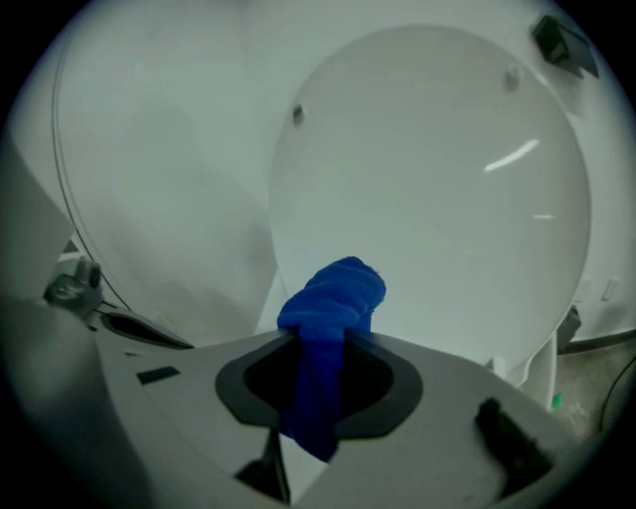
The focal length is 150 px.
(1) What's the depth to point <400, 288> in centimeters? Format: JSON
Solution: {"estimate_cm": 14.5}
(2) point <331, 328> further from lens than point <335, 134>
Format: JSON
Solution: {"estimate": false}
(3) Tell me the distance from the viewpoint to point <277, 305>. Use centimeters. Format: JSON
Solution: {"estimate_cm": 22.8}
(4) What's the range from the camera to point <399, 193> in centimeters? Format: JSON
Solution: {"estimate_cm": 13.2}
